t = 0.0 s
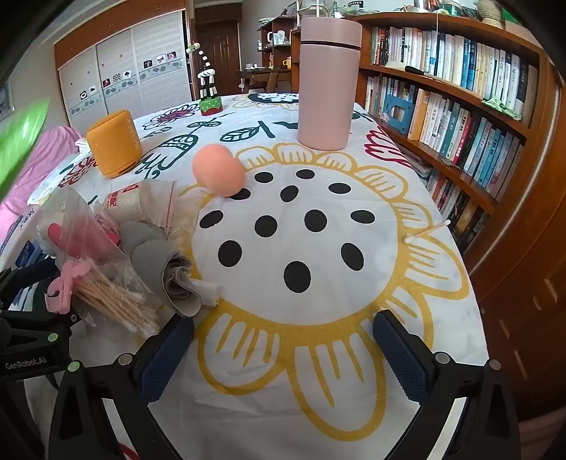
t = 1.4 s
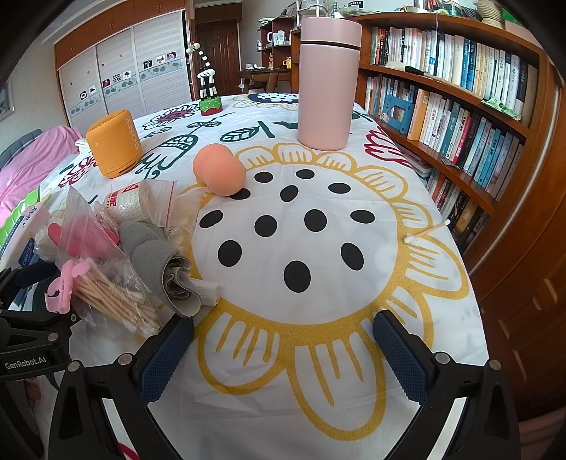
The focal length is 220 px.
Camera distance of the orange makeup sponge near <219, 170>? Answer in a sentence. From the viewpoint of this photo, the orange makeup sponge near <219, 170> is 15.8 centimeters away.
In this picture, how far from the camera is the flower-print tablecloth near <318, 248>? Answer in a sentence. The flower-print tablecloth near <318, 248> appears at a camera distance of 14.0 centimeters.
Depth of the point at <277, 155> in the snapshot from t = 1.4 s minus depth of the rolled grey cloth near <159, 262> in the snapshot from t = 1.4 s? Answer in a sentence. How much farther the point at <277, 155> in the snapshot from t = 1.4 s is than the rolled grey cloth near <159, 262> in the snapshot from t = 1.4 s from the camera: 12.7 centimeters.
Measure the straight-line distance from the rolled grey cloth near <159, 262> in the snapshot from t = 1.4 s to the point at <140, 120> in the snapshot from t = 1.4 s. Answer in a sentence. The estimated distance from the point at <140, 120> in the snapshot from t = 1.4 s to the rolled grey cloth near <159, 262> in the snapshot from t = 1.4 s is 59.9 centimeters.
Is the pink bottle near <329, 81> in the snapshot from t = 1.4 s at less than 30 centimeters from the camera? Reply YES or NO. YES
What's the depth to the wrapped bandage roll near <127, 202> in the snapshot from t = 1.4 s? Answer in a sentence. As far as I can tell, the wrapped bandage roll near <127, 202> in the snapshot from t = 1.4 s is 12.9 centimeters from the camera.
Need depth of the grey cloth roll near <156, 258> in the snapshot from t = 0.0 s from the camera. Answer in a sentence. Along the camera's viewing axis, the grey cloth roll near <156, 258> in the snapshot from t = 0.0 s is 9.5 centimeters out.
